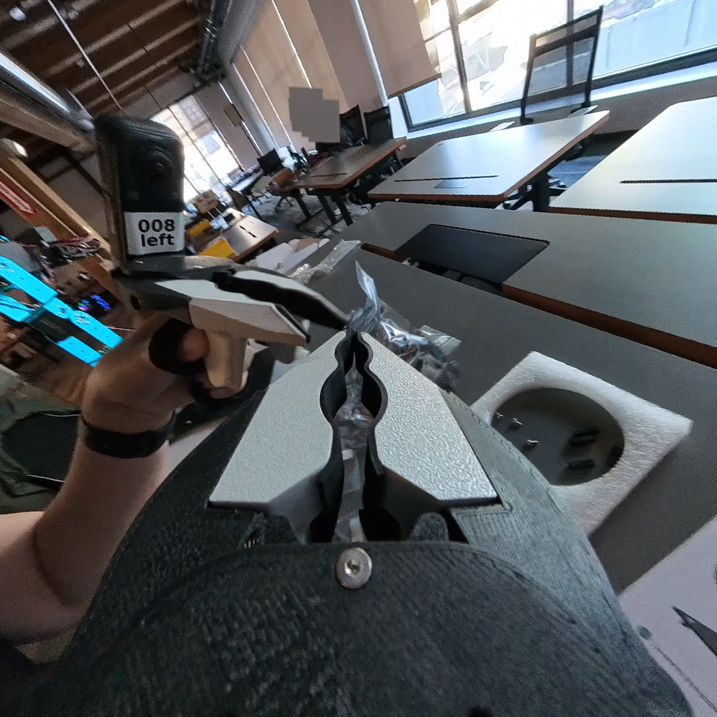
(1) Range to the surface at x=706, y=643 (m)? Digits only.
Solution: 0.15
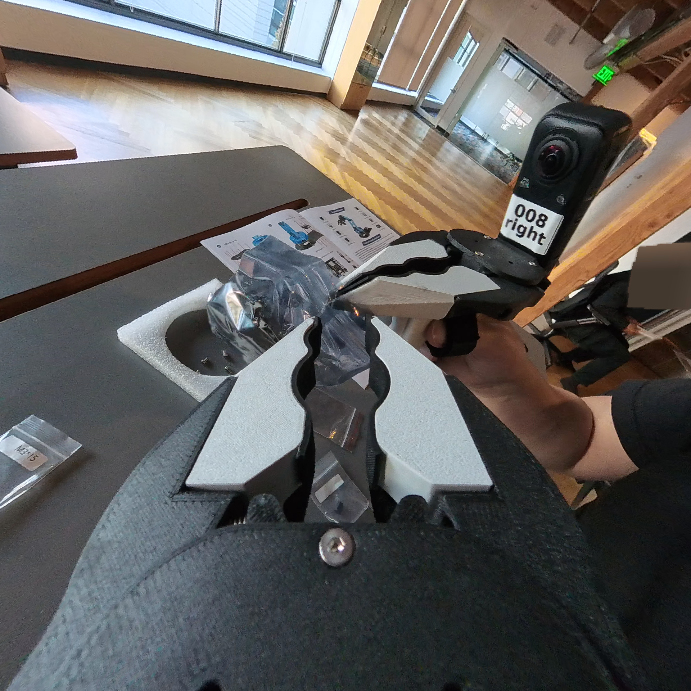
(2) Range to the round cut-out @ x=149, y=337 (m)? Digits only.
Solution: 0.26
